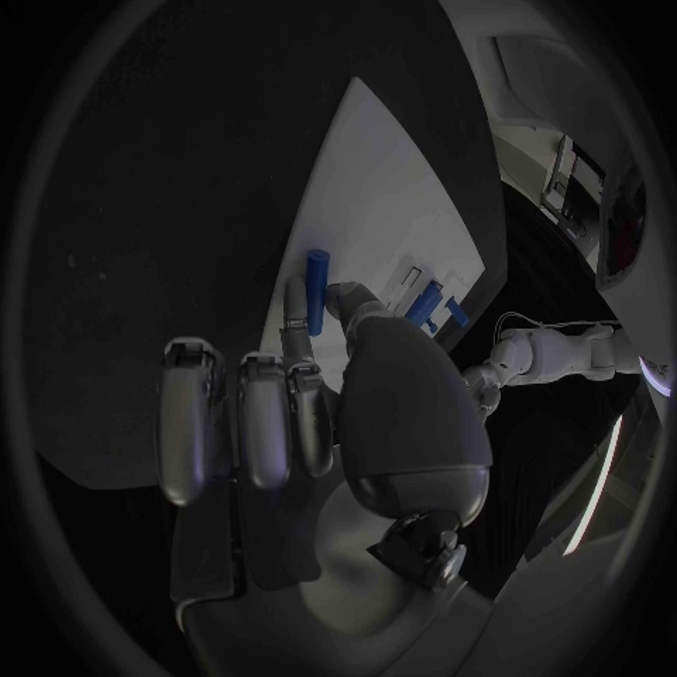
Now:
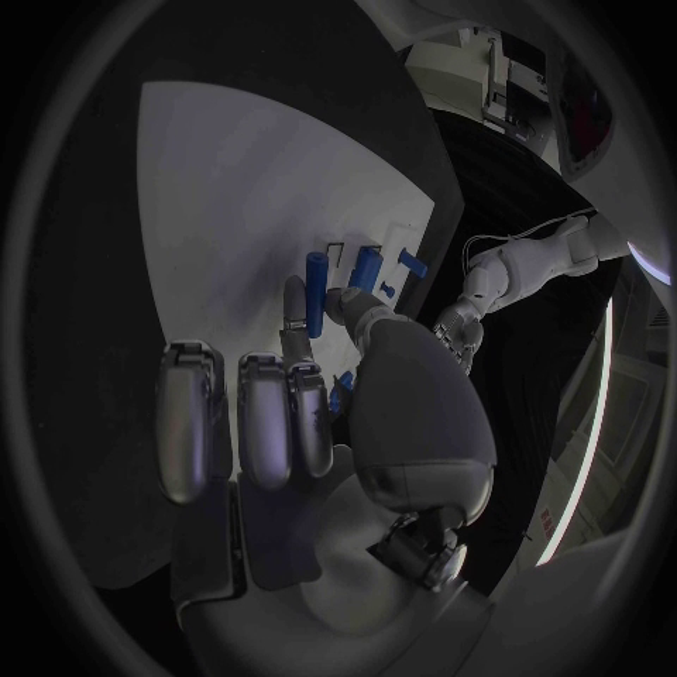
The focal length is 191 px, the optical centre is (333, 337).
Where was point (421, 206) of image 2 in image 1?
[474, 266]
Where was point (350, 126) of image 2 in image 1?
[449, 185]
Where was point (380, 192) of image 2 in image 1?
[451, 243]
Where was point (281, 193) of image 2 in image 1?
[397, 213]
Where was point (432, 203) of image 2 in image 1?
[482, 268]
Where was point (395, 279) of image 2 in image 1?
[439, 319]
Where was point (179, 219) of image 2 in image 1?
[334, 189]
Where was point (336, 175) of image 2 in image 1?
[430, 217]
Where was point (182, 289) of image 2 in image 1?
[311, 242]
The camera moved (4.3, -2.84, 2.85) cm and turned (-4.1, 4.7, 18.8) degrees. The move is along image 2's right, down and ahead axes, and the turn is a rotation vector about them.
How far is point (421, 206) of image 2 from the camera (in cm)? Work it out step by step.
Same point in image 1: (474, 266)
Lens distortion: too large to triangulate
Depth: about 26.6 cm
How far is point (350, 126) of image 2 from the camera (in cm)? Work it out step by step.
Same point in image 1: (449, 185)
Lens distortion: too large to triangulate
Depth: about 11.0 cm
